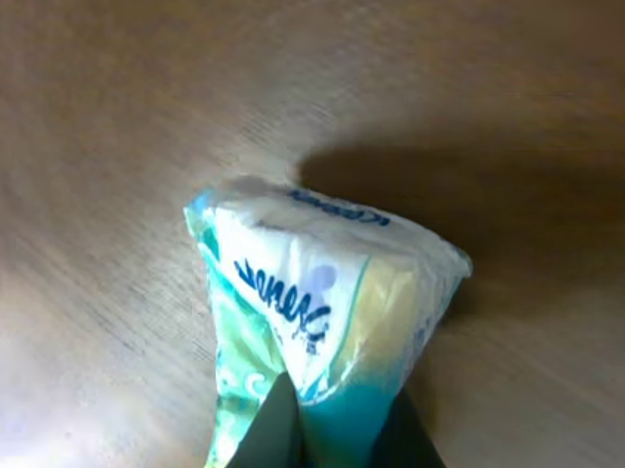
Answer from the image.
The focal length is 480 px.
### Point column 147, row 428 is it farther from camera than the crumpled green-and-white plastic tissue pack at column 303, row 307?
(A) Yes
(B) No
A

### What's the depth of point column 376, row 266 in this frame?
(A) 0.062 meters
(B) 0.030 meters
A

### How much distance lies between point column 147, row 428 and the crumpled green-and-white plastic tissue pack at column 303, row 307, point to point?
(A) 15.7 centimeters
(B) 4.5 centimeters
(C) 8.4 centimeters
A

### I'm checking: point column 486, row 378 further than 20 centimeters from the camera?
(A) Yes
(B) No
B

